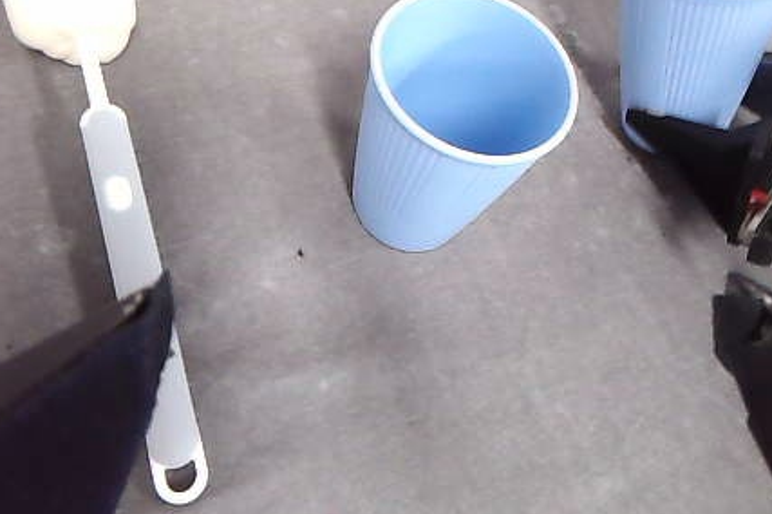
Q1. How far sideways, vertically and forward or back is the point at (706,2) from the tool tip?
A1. right 11.5 centimeters, up 0.0 centimeters, forward 25.0 centimeters

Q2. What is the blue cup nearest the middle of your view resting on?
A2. A grey surface

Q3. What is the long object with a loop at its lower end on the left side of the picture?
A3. A grey-handled cleaning brush with a pale, sponge-like head

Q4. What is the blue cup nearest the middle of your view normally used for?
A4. It is normally used for holding drinks.

